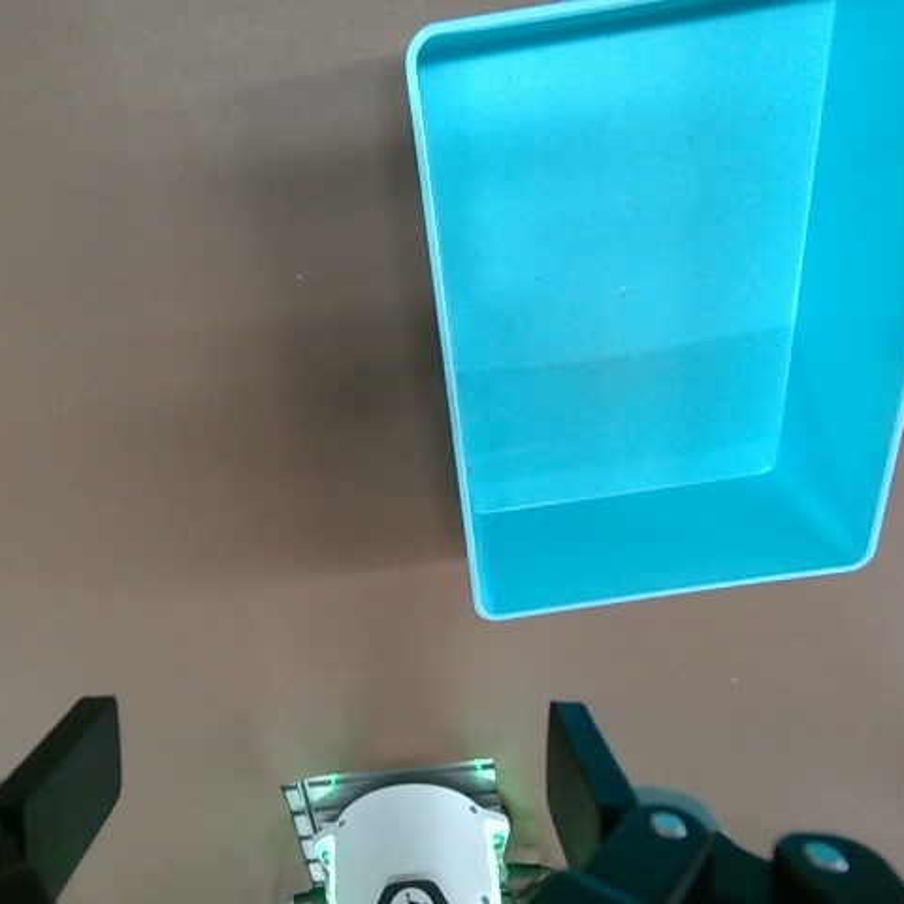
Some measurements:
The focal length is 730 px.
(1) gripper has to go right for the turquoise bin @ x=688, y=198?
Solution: yes
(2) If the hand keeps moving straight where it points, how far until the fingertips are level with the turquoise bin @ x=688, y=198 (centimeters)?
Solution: 27.8
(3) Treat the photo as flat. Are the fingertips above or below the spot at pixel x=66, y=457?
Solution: below
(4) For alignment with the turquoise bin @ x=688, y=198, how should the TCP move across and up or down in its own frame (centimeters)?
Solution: right 18.8; up 17.8
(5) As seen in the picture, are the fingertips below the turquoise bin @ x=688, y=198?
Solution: yes
